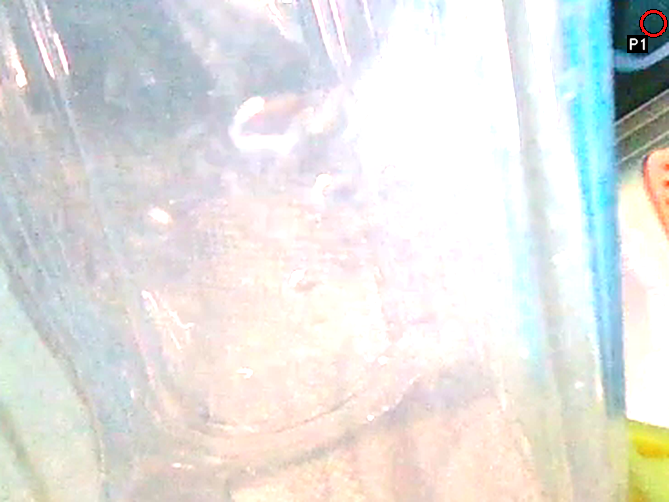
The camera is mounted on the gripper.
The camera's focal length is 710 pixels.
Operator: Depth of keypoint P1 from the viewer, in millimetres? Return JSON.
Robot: {"answer_mm": 507}
